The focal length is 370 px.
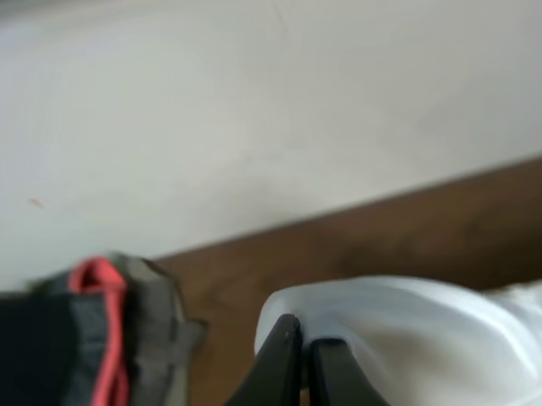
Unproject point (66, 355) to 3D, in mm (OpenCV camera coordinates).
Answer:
(-224, 168, 422)

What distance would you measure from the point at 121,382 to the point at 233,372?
125 mm

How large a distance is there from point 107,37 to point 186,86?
8.6cm

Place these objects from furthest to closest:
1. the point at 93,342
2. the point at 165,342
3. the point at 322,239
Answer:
the point at 322,239
the point at 165,342
the point at 93,342

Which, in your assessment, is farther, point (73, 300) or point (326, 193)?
point (326, 193)

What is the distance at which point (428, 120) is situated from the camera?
49.3 centimetres

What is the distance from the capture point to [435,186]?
58.2 cm

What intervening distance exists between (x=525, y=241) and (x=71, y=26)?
59.8 centimetres

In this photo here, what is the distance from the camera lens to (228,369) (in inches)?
18.18

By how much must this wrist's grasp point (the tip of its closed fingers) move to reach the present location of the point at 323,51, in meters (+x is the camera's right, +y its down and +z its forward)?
(0.051, -0.204, 0.311)

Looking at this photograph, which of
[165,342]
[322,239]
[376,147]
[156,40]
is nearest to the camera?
[156,40]

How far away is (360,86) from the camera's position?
443 millimetres

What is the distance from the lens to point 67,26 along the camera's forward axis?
363 millimetres

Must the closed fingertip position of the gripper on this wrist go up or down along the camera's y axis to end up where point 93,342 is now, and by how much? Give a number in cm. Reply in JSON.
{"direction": "down", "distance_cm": 12.2}

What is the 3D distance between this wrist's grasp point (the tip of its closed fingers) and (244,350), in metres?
0.411

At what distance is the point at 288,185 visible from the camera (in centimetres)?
54.3

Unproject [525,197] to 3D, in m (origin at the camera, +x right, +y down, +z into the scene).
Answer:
(0.391, -0.008, 0.525)

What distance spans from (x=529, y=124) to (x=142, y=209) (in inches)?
23.23

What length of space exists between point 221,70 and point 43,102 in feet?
0.629

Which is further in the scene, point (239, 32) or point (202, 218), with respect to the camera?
point (202, 218)

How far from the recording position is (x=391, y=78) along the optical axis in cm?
44.0

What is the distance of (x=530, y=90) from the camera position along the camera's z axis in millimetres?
481

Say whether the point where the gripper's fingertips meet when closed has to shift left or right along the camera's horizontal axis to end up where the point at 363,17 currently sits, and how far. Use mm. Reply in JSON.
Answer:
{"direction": "right", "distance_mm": 91}

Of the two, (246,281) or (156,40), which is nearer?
(156,40)

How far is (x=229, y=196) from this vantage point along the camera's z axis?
543mm

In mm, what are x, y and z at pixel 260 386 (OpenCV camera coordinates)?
(-2, 30, 59)
